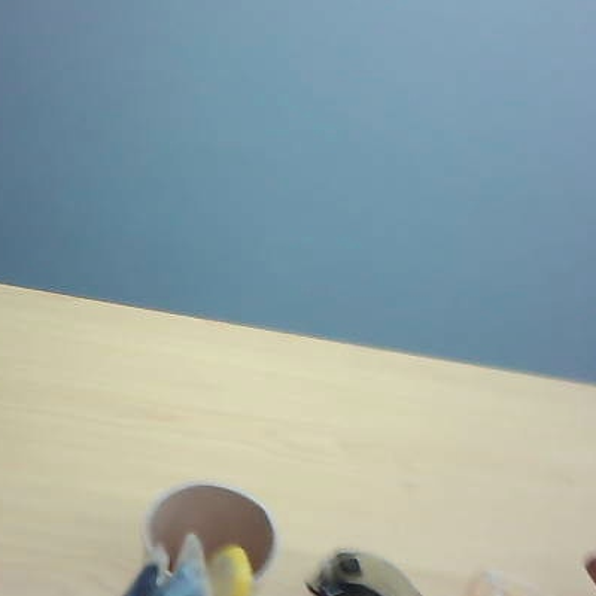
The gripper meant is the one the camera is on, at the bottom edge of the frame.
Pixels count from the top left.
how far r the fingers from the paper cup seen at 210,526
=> Something like 12 inches.
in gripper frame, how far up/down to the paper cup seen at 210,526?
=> Move the gripper 8 inches down.
